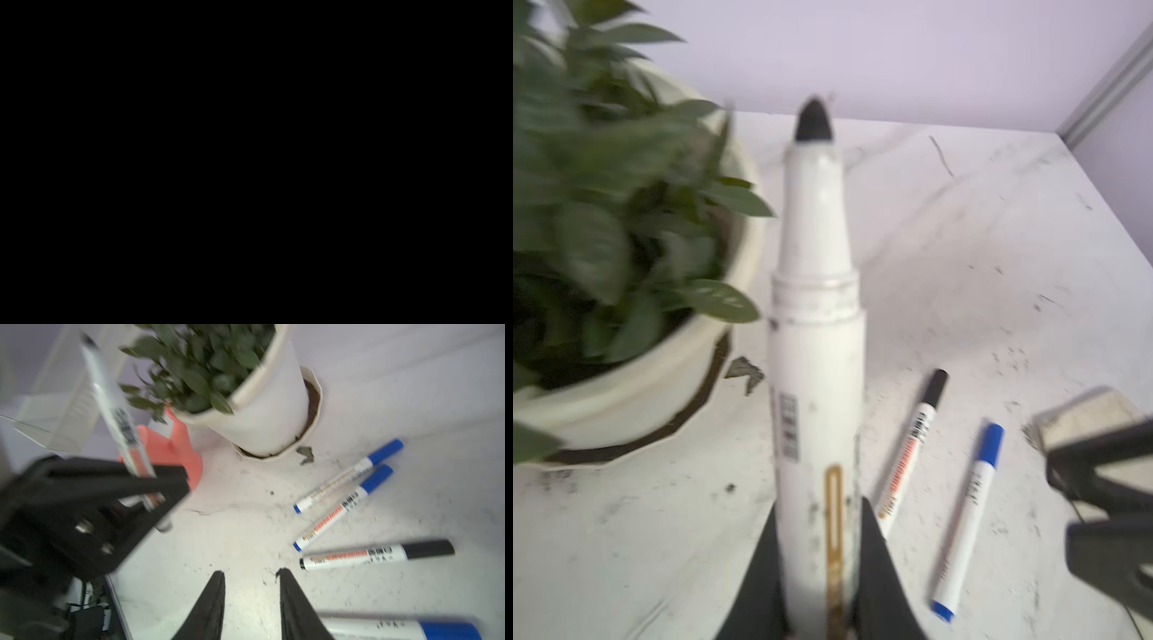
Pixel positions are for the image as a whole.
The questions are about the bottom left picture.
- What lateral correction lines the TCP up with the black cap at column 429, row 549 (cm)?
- 16.6 centimeters right.
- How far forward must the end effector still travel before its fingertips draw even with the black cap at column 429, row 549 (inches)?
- 2.1 inches.
